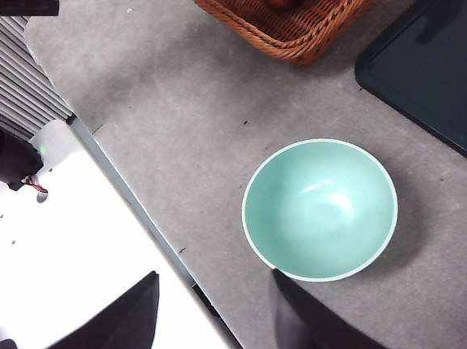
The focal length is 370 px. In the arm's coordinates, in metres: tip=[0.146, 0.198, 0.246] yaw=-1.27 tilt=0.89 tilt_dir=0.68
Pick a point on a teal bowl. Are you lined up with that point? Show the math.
Teal bowl: at (321, 207)
Going straight down, the gripper lands at: (321, 334)
Offset right in the picture ≈ 0.014 m
Offset up in the picture ≈ 0.111 m
Picture right, in the arm's axes = (cos(yaw), sin(yaw)) = (cos(-1.27), sin(-1.27)) = (0.296, -0.955)
Picture up, in the arm's axes = (-sin(yaw), cos(yaw)) = (0.955, 0.296)
Move = offset right · picture right + offset up · picture up = 0.014 · (0.296, -0.955) + 0.111 · (0.955, 0.296) = (0.110, 0.019) m
Target = tip + move = (0.146, 0.198) + (0.110, 0.019) = (0.256, 0.217) m
Distance to move = √(0.110² + 0.019²) = 0.112 m
Lined up (within 0.02 m)? 0.112 ≥ 0.02, so no
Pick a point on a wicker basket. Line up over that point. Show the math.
Wicker basket: at (302, 23)
Going straight down, the gripper lands at: (321, 334)
Offset right in the picture ≈ 0.020 m (measured parallel to the ground, though from here the point appears left of the landing spot)
Offset up in the picture ≈ 0.329 m
Picture right, in the arm's axes = (cos(yaw), sin(yaw)) = (cos(-1.27), sin(-1.27)) = (0.296, -0.955)
Picture up, in the arm's axes = (-sin(yaw), cos(yaw)) = (0.955, 0.296)
Move = offset right · picture right + offset up · picture up = 0.020 · (0.296, -0.955) + 0.329 · (0.955, 0.296) = (0.320, 0.078) m
Target = tip + move = (0.146, 0.198) + (0.320, 0.078) = (0.466, 0.276) m
Distance to move = √(0.320² + 0.078²) = 0.329 m
Lined up before moving (within 0.02 m)? 0.329 ≥ 0.02, so no
